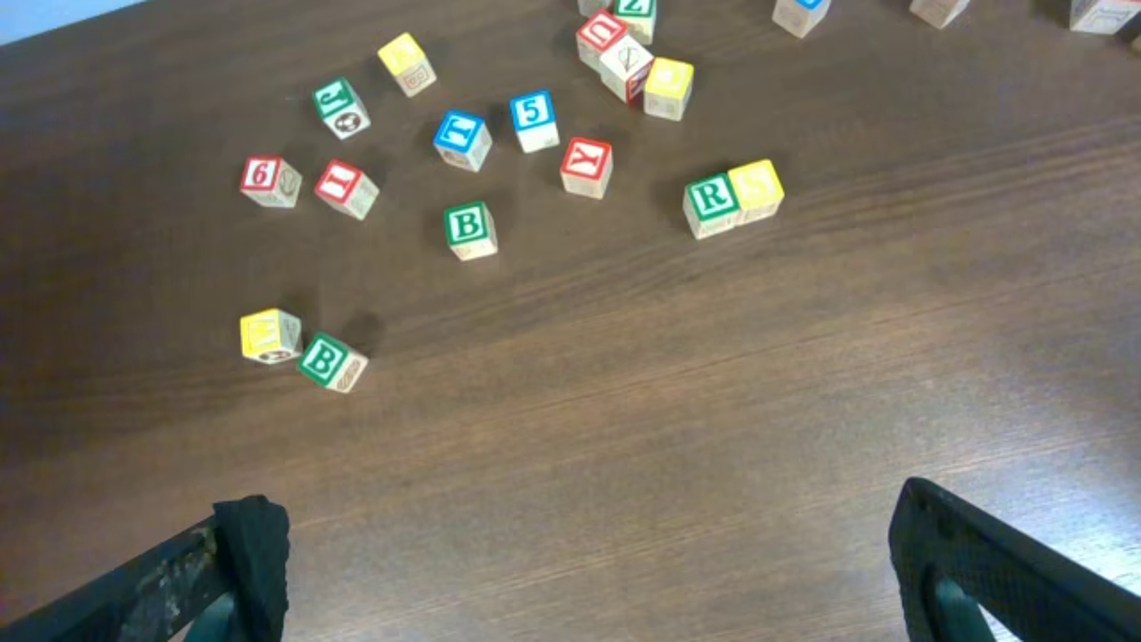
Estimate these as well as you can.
Operator: Sliding the yellow cube at <402, 54> straight sideways in the image until it meets the yellow-faced cube at <758, 189>, which direction would it travel: left or right?
[a] left
[b] right
Robot: [b] right
Operator: In the camera image, which one lacks the other on its left side: the yellow-faced cube at <758, 189> or the blue-faced cube at <460, 136>?
[a] the blue-faced cube
[b] the yellow-faced cube
Robot: [a] the blue-faced cube
Operator: After applying np.flipud to the image, which would appear higher, the yellow-faced cube at <758, 189> or the yellow cube at <402, 54>?
[a] the yellow-faced cube
[b] the yellow cube
Robot: [a] the yellow-faced cube
Operator: Picture a shutter sliding down over the image from the top. Which gets covered first: the yellow cube at <402, 54> or the yellow-faced cube at <758, 189>?
[a] the yellow-faced cube
[b] the yellow cube
Robot: [b] the yellow cube
